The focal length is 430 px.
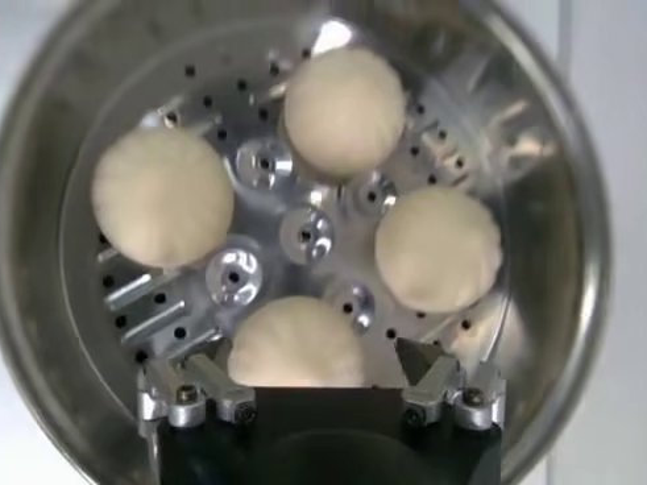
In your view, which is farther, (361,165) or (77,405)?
(361,165)

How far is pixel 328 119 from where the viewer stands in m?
0.240

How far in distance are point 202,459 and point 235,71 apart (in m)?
0.228

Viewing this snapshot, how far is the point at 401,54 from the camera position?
0.932 ft

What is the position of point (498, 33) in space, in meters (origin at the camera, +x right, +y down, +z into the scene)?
(0.090, -0.108, 0.229)

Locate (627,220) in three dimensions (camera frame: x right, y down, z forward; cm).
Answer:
(31.3, -2.2, 46.3)

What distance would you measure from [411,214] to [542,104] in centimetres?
8.6

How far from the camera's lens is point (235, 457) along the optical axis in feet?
0.407

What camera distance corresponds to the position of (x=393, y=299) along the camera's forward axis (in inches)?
10.62

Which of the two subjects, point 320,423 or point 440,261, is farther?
point 440,261

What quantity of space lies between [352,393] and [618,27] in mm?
491

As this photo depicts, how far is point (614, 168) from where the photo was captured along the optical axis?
0.435 metres

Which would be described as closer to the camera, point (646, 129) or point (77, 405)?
point (77, 405)

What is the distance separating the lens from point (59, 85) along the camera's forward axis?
194 mm

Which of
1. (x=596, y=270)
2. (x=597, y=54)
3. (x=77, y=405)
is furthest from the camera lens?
(x=597, y=54)

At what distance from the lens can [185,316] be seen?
242 millimetres

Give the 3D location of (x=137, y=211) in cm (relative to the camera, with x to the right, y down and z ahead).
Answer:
(-9.5, -1.6, 21.3)

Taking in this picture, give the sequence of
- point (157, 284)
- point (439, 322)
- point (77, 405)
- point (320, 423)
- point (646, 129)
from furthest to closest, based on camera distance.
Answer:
point (646, 129)
point (439, 322)
point (157, 284)
point (77, 405)
point (320, 423)

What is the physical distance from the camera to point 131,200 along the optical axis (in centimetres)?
21.3

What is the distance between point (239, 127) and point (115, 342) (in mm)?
146

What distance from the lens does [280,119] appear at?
0.271 meters

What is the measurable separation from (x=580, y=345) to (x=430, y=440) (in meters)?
0.113

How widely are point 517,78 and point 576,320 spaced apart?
0.127 m
